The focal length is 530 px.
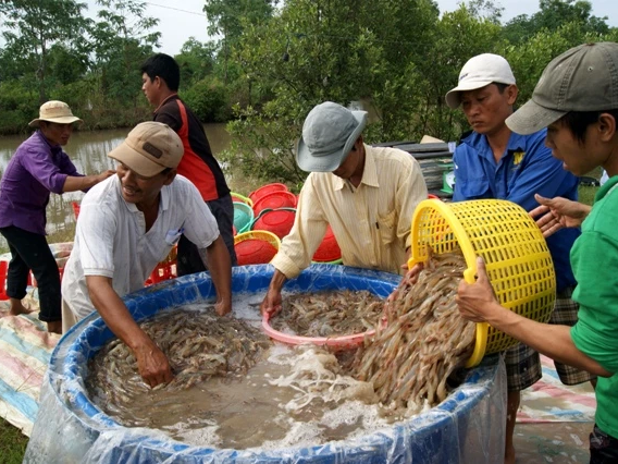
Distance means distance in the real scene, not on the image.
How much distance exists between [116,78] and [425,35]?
25.2 m

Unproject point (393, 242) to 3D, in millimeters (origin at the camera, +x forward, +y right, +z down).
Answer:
(3652, 576, 71)

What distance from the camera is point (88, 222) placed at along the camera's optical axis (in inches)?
116

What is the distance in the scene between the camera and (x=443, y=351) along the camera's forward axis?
2.33m

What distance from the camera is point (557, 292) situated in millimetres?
3032

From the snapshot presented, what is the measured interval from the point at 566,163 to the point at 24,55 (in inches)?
1342

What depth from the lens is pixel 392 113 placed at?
1018 centimetres

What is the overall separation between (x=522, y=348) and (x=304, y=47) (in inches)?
295

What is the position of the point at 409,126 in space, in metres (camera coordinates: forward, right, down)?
(10.80, 2.03, -2.12)

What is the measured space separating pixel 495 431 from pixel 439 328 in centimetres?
50

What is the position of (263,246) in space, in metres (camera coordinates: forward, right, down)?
(5.43, -0.46, 0.15)

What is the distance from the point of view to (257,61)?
9553mm

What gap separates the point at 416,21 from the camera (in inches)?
422

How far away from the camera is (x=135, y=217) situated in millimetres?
3193

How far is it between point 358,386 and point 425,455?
623 millimetres

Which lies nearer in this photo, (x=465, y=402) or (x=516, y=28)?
(x=465, y=402)

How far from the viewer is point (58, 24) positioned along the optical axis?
29.6 m

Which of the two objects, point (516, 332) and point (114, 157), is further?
point (114, 157)

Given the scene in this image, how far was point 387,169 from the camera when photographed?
334 centimetres

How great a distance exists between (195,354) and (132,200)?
0.95 metres

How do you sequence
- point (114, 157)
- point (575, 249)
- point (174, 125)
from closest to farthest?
1. point (575, 249)
2. point (114, 157)
3. point (174, 125)

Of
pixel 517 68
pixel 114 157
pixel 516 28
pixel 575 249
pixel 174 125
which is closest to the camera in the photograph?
pixel 575 249

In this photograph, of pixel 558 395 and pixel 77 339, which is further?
pixel 558 395
